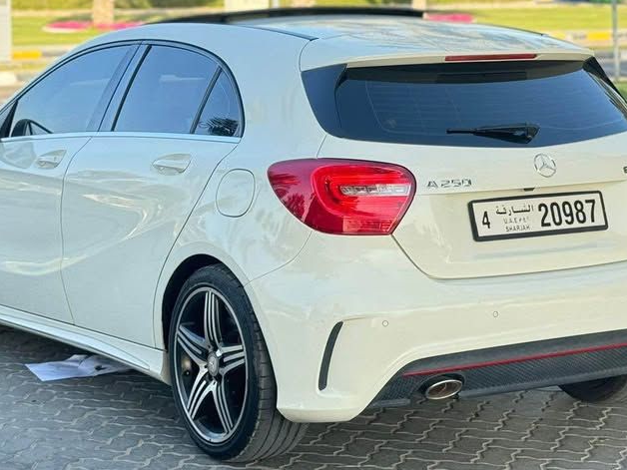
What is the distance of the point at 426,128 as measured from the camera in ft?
16.9

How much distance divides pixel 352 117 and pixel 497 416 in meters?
1.63

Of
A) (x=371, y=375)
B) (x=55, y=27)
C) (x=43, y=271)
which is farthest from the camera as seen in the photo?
(x=55, y=27)

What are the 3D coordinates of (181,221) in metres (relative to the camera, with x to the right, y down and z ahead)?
(-0.48, -0.05, 5.50)

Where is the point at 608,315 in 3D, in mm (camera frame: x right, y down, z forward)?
(1012, 277, 5203)

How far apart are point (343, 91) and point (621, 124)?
3.52 ft

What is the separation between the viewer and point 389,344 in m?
4.89

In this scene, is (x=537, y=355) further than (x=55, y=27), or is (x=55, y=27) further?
(x=55, y=27)

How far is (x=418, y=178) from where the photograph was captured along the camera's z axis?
498 cm

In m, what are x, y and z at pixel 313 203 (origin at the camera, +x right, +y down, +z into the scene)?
(0.00, -0.10, 4.94)

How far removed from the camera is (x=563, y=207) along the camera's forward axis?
520 cm

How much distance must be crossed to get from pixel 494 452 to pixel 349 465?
22.0 inches

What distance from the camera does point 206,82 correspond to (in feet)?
19.0

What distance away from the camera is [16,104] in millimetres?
7094

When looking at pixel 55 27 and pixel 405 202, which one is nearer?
pixel 405 202

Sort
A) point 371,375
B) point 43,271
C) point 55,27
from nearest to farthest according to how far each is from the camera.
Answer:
point 371,375
point 43,271
point 55,27

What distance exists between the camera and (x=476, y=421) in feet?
19.9

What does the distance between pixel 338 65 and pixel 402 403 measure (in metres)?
1.19

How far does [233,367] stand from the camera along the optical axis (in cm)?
535

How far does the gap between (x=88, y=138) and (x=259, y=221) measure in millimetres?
1465

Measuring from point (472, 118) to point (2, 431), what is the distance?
2.23 metres

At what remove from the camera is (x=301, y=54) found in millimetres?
5406

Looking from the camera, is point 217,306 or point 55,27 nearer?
point 217,306
